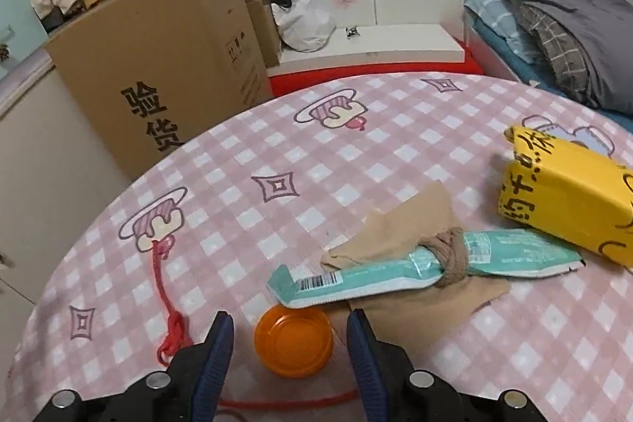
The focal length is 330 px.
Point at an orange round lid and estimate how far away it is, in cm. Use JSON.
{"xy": [292, 340], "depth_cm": 12.3}
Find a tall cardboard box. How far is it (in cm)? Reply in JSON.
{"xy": [166, 59], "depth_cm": 60.7}
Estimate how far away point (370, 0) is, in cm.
100.4
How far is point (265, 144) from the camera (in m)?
0.212
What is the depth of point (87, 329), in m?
0.155
